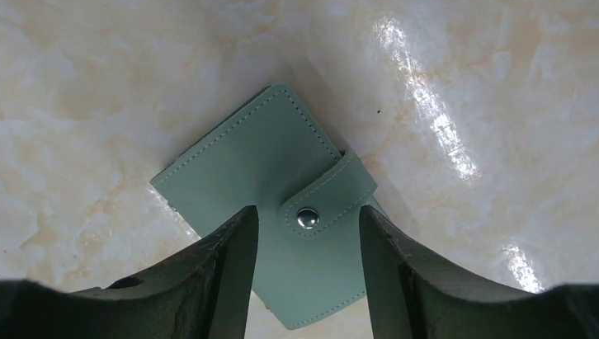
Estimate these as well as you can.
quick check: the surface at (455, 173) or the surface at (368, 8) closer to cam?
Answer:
the surface at (368, 8)
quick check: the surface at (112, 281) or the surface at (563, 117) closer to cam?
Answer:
the surface at (563, 117)
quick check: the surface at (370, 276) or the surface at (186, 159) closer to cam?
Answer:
the surface at (370, 276)
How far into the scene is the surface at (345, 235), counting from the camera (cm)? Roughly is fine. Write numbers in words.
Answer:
sixteen centimetres
